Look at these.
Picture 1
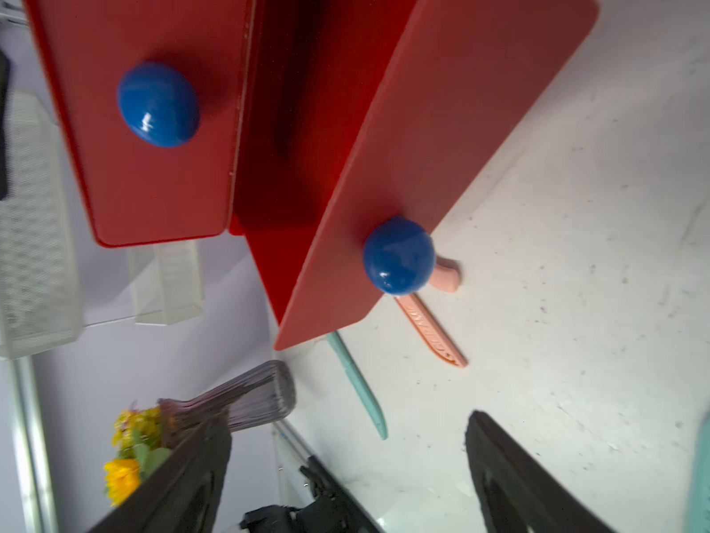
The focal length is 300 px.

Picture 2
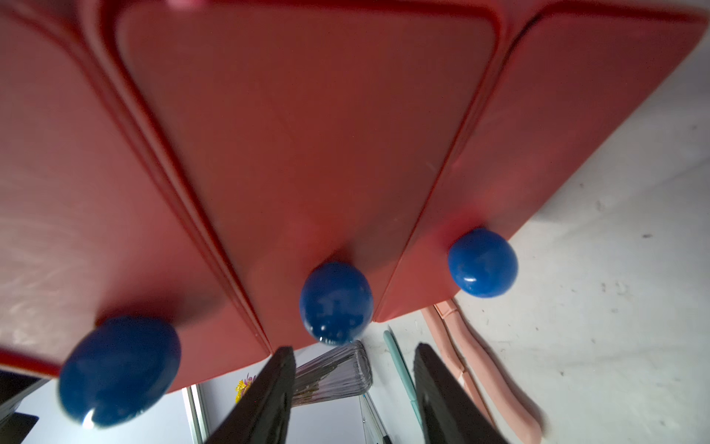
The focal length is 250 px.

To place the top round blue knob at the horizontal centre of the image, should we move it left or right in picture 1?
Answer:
right
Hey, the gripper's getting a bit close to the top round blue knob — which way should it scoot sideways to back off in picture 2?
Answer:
left
